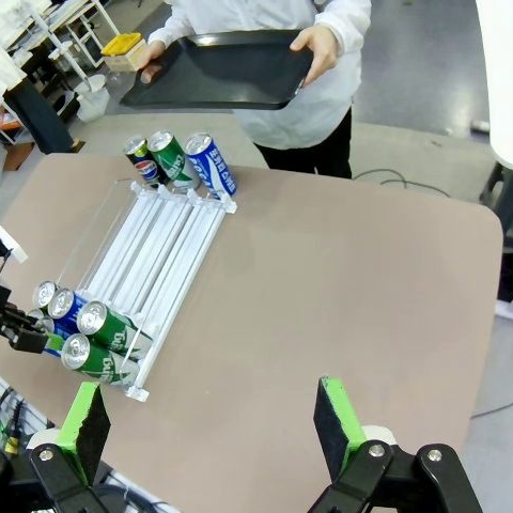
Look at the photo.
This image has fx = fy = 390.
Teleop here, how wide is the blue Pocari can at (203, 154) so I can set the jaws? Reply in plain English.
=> The blue Pocari can at (203, 154) has a width of 1.8 inches.
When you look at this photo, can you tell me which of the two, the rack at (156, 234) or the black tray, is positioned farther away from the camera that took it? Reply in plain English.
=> Of the rack at (156, 234) and the black tray, the camera is farther from the rack.
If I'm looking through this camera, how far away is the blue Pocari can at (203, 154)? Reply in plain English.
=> The range from the camera to the blue Pocari can at (203, 154) is 24.7 inches.
